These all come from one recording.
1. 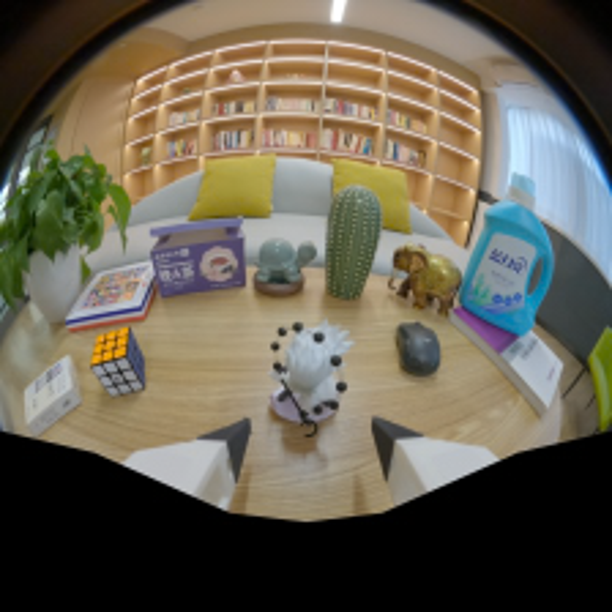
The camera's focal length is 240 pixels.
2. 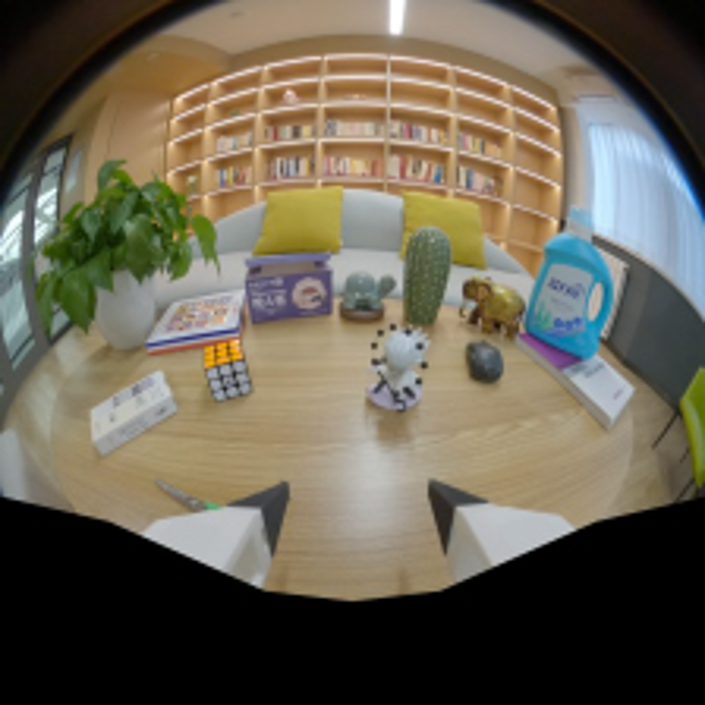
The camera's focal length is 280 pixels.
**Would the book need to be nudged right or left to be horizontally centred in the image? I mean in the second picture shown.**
right

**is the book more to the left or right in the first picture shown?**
right

